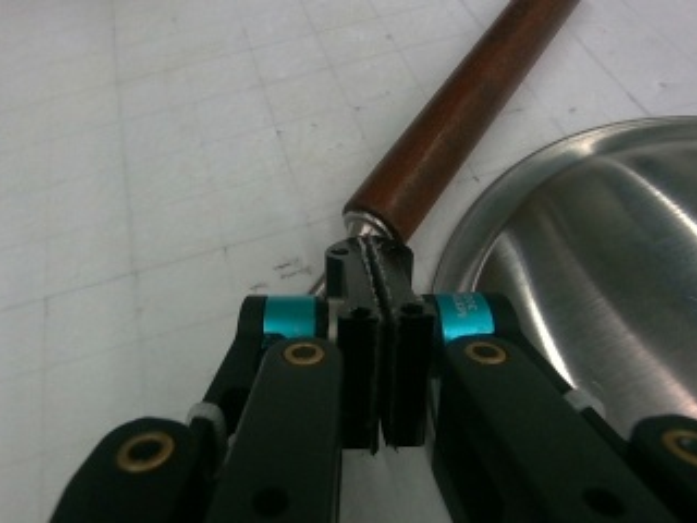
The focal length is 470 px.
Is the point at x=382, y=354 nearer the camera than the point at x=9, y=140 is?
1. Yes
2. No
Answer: 1.
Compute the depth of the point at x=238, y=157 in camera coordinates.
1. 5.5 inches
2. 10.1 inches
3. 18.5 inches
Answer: 1.
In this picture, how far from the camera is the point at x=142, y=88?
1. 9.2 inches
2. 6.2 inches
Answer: 2.
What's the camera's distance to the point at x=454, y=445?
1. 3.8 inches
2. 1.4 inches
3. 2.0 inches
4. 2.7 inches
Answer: 4.
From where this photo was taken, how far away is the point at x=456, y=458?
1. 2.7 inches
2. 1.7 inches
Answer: 1.
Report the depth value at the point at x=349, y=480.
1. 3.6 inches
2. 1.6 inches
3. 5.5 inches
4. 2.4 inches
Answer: 1.
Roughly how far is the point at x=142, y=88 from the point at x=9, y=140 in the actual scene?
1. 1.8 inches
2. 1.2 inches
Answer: 1.
